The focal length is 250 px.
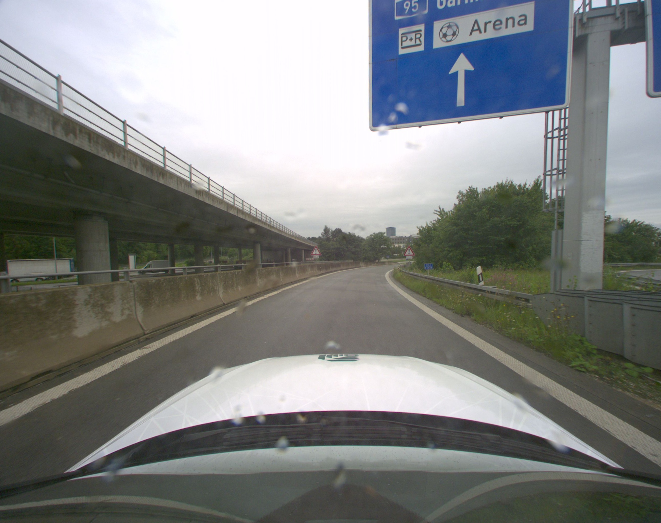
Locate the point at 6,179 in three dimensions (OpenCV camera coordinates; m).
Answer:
(-11.18, -2.69, 8.41)

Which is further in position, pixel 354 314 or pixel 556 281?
pixel 556 281

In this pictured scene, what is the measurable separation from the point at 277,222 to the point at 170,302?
34815mm

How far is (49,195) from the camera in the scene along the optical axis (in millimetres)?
9828

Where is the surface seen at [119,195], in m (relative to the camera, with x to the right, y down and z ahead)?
(-9.95, -2.92, 11.42)

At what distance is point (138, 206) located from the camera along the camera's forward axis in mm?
14392

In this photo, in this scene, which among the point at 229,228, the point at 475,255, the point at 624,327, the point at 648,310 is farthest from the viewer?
the point at 229,228

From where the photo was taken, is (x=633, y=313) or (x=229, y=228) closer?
(x=633, y=313)

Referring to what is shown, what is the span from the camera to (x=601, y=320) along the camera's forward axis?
388 centimetres

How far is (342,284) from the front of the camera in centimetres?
1450

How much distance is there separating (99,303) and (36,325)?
828 millimetres

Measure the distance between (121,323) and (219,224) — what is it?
19.8 meters

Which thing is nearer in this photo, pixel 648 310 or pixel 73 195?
pixel 648 310

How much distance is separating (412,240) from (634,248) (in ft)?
115

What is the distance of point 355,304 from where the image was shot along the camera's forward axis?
8210 mm

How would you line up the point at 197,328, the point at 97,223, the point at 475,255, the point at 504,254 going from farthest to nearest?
1. the point at 475,255
2. the point at 504,254
3. the point at 97,223
4. the point at 197,328

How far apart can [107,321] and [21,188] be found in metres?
9.57

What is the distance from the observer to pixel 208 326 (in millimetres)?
5521

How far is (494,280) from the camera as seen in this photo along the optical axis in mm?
8821

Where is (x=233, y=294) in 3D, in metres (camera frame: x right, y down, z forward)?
(-3.44, 1.15, 8.42)

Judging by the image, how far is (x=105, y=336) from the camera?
3.96 metres

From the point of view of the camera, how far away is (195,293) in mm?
6459

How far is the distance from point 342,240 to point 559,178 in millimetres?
44988
